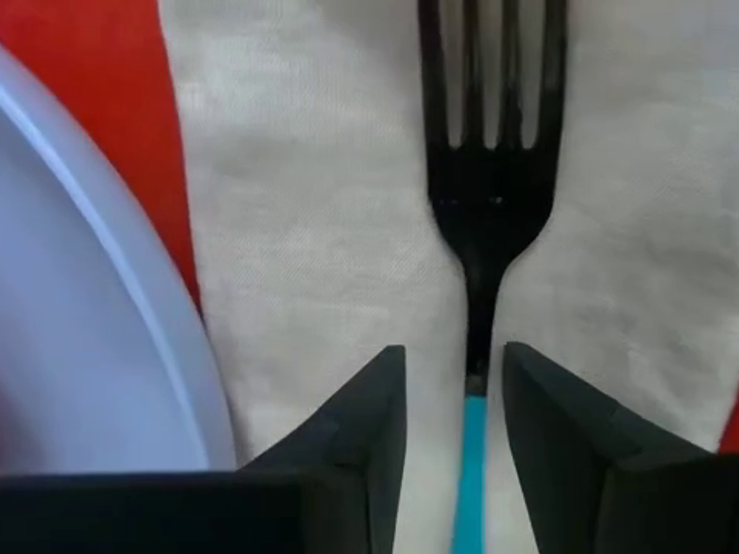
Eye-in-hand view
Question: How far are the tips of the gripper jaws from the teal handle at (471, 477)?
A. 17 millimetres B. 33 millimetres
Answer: B.

